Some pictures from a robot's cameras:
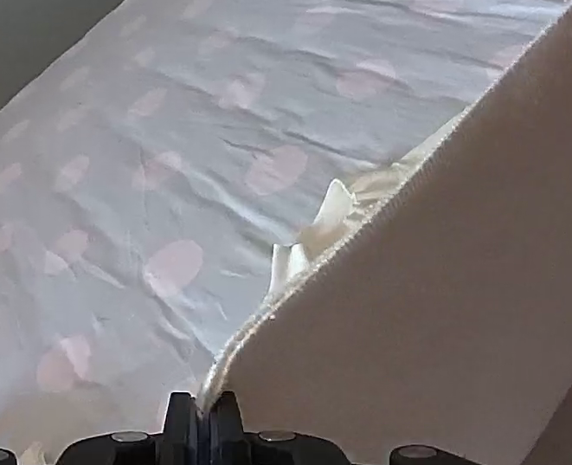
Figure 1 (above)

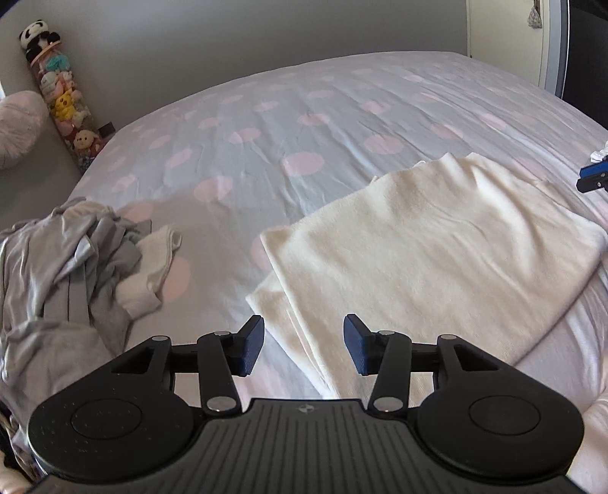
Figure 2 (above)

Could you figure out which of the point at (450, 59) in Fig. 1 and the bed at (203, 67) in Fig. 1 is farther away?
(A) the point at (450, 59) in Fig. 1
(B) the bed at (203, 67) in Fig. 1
(B) the bed at (203, 67) in Fig. 1
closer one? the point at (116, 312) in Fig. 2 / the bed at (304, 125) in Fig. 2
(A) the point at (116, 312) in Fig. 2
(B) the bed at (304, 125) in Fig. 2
(A) the point at (116, 312) in Fig. 2
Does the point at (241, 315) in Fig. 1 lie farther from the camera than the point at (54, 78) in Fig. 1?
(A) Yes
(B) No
(B) No
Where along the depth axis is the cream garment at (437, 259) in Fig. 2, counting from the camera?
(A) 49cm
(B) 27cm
(B) 27cm
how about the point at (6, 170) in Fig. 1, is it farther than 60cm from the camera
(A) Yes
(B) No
(A) Yes
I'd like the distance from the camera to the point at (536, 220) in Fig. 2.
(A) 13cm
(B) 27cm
(B) 27cm
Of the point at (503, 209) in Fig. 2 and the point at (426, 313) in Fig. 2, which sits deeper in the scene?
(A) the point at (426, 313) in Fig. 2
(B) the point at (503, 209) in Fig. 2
(B) the point at (503, 209) in Fig. 2
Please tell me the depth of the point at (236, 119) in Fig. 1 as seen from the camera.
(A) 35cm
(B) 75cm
(B) 75cm
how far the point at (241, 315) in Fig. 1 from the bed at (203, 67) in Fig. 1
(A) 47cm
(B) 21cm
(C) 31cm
(A) 47cm
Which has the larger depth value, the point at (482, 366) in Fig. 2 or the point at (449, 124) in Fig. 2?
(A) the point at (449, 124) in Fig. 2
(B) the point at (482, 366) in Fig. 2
(A) the point at (449, 124) in Fig. 2
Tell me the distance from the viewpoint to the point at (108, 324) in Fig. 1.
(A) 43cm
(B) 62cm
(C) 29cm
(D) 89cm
(B) 62cm
